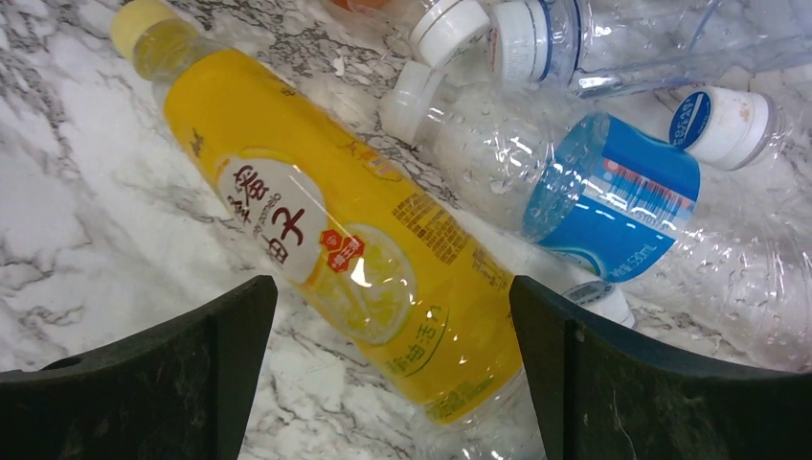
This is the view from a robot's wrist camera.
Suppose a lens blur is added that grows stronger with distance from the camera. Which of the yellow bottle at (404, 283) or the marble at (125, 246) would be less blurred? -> the yellow bottle
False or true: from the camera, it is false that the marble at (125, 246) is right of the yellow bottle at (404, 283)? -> true
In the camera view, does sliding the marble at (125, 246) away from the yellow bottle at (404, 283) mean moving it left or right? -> left
